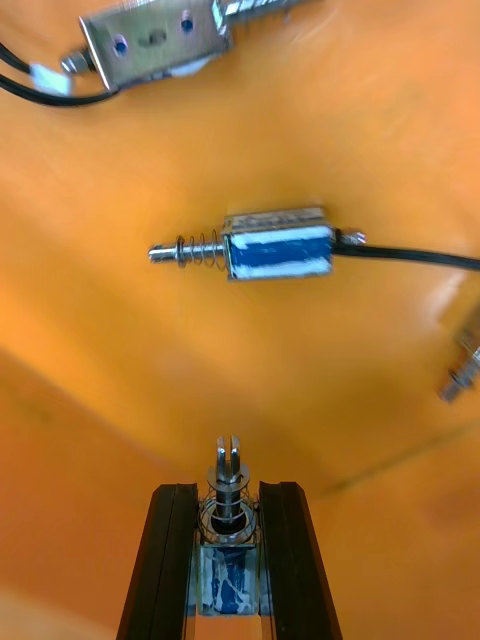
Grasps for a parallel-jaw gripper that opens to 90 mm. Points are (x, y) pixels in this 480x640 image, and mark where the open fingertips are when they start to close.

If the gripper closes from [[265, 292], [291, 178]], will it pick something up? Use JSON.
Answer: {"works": true}

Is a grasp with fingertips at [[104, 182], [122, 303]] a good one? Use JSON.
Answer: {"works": false, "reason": "misses"}

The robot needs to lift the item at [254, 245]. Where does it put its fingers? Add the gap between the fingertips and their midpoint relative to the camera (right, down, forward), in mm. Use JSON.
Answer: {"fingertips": [[272, 171], [274, 297]], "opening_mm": 39, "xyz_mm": [13, -21, 117]}

